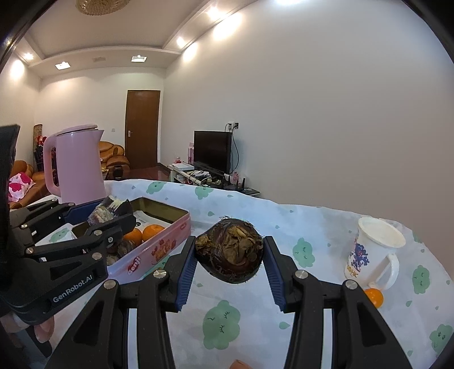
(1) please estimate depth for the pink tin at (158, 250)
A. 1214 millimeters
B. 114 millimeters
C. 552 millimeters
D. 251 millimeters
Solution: D
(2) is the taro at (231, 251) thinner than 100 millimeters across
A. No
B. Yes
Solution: B
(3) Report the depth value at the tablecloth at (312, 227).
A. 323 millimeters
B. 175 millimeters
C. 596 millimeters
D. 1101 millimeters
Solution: A
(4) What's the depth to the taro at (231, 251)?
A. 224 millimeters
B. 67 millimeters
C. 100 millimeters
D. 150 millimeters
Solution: C
